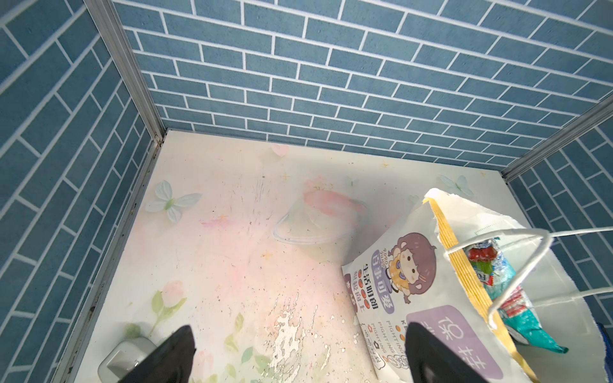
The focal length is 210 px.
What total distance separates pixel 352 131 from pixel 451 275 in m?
0.52

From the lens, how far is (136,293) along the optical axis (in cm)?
41.2

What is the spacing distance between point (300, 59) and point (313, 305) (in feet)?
1.67

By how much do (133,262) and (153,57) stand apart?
42.4 centimetres

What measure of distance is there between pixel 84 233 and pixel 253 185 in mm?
351

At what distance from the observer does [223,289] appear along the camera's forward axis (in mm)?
439

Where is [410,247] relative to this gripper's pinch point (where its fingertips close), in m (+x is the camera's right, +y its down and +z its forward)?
(0.148, -0.004, 0.187)

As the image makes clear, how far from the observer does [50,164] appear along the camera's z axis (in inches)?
13.91

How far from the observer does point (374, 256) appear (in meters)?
0.36

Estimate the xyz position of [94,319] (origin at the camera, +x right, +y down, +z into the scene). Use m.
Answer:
(-0.367, 0.183, 0.386)

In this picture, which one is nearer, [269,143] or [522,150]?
[269,143]

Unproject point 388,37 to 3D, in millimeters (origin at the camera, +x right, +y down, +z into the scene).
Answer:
(191, -340, 455)

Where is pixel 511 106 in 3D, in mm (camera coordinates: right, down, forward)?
(587, -265, 592)

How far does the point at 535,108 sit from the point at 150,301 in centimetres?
104.9

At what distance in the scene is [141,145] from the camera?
0.59 m

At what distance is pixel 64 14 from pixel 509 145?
1149 mm

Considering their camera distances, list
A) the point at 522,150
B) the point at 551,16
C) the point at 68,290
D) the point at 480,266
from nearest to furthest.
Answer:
1. the point at 480,266
2. the point at 68,290
3. the point at 551,16
4. the point at 522,150

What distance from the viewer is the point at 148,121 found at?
59.6 cm

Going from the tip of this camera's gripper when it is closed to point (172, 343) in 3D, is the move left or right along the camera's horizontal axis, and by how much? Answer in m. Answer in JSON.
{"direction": "left", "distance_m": 0.046}

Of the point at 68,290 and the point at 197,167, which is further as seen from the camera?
the point at 197,167

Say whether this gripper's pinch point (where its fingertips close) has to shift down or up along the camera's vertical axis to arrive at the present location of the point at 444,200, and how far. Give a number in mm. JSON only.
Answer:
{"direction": "up", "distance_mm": 61}

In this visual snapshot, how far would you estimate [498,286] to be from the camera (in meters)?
0.28

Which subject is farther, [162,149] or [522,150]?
[522,150]

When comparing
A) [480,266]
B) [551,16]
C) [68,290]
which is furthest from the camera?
[551,16]

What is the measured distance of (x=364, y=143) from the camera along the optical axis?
699 millimetres

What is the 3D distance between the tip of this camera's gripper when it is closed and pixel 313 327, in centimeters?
38.2

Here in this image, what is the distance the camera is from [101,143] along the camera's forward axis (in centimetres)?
45.5
